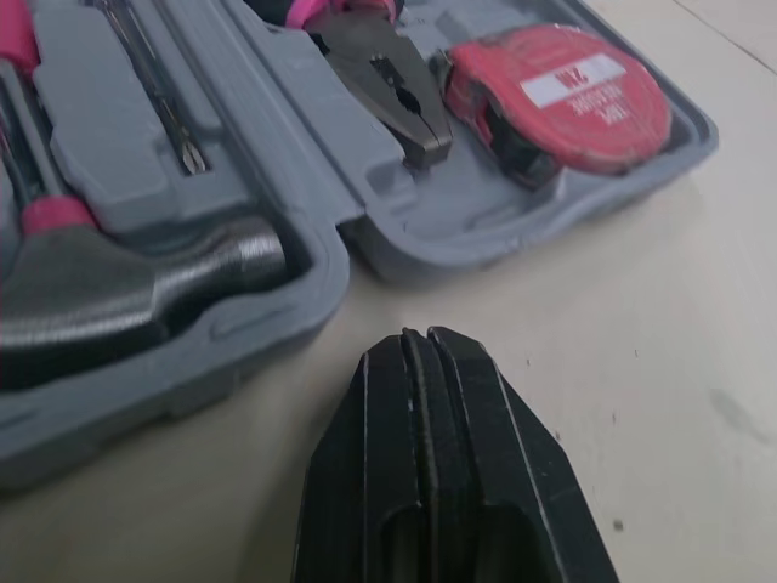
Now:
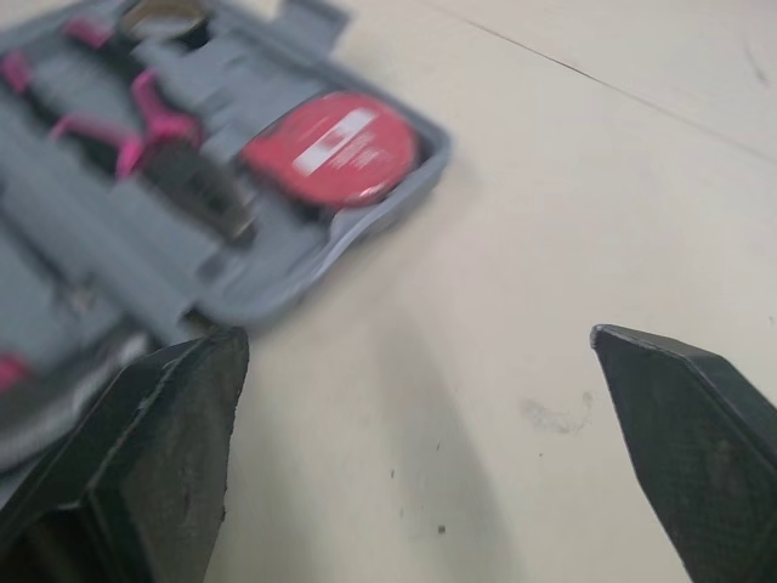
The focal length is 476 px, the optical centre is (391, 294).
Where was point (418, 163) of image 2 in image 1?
[668, 145]
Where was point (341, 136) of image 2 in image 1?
[585, 77]
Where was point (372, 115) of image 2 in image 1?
[622, 68]
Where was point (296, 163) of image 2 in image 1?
[525, 87]
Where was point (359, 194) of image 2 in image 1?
[602, 155]
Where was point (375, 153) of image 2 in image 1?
[626, 112]
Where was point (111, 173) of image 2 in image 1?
[273, 16]
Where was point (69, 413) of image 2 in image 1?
[146, 308]
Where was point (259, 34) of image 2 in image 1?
out of view
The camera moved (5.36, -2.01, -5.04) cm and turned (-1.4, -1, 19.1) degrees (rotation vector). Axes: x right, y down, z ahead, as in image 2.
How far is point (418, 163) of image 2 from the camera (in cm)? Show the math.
Same point in image 1: (668, 145)
Lens distortion: small
Without the rotation = (668, 145) rotated by (1.4, 1, -19.1) degrees = (614, 45)
Disparity in x = 614 - 418 = 196 px
Pixels from centre = 614 - 391 = 223 px
Depth = (focal length · move right - pixels from centre · move ahead) / disparity = (476 · 5.36 - 223 · (-5.04)) / 196 = (2551.36 - (-1123.92)) / 196 = 3675.28 / 196 = 18.8 cm
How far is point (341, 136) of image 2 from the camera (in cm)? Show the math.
Same point in image 1: (585, 77)
Lens distortion: small
Without the rotation = (585, 77) rotated by (1.4, 1, -19.1) degrees = (512, 7)
Disparity in x = 512 - 341 = 171 px
Pixels from centre = 512 - 391 = 121 px
Depth = (focal length · move right - pixels from centre · move ahead) / disparity = (476 · 5.36 - 121 · (-5.04)) / 171 = (2551.36 - (-609.84)) / 171 = 3161.2 / 171 = 18.5 cm
